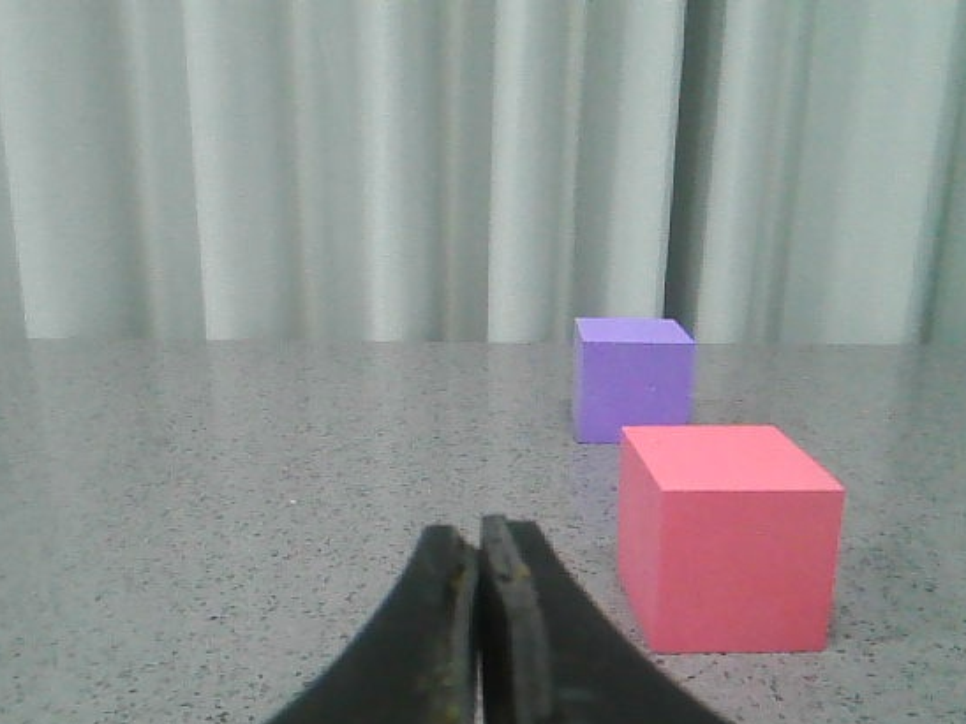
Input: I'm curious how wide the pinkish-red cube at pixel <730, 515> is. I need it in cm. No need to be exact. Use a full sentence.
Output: The real width of the pinkish-red cube at pixel <730, 515> is roughly 8 cm.
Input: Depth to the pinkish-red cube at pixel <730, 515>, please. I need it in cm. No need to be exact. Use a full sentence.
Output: The distance between the lens and the pinkish-red cube at pixel <730, 515> is 28 cm.
